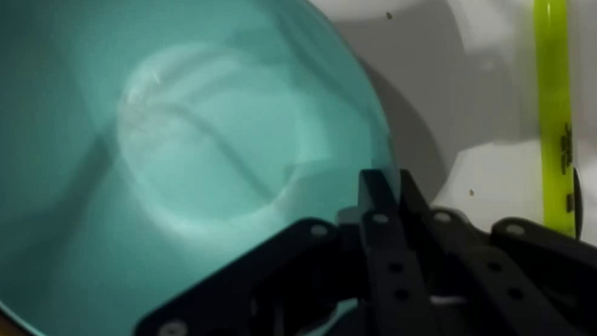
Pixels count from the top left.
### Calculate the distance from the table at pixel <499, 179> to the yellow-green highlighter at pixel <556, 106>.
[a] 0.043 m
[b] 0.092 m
a

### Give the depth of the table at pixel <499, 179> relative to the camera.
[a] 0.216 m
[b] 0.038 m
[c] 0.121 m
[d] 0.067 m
a

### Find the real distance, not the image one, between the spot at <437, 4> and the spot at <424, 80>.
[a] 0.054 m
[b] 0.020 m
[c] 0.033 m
c

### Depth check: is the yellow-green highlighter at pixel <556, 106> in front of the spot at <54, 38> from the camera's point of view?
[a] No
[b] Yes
a

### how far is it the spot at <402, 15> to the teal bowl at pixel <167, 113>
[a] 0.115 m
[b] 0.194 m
a

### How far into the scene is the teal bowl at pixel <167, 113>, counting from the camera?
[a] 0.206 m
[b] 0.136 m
a

